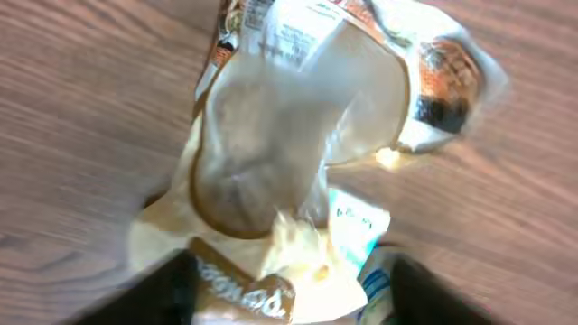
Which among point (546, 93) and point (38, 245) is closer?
point (38, 245)

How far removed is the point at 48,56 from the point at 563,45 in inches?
13.06

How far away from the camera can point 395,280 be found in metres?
0.083

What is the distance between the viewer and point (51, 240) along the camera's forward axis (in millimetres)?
189

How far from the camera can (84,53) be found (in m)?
0.163

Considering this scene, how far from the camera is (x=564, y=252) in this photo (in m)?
0.261

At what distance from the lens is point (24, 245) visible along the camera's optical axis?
0.613 feet

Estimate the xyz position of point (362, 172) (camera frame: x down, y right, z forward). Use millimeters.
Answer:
(7, 52, 210)

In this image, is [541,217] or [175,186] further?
[541,217]

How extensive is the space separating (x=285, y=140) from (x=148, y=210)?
0.340 feet

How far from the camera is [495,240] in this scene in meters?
0.246

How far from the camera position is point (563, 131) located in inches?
8.92

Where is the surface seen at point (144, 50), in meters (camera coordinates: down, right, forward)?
(-0.065, -0.084, 0.167)

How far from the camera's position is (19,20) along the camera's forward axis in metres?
0.154

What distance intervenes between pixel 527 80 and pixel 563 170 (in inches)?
3.41

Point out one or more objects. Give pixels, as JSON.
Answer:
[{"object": "white printed label", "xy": [293, 36]}]

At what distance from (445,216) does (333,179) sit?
0.329 feet

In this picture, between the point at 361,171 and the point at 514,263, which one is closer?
the point at 361,171
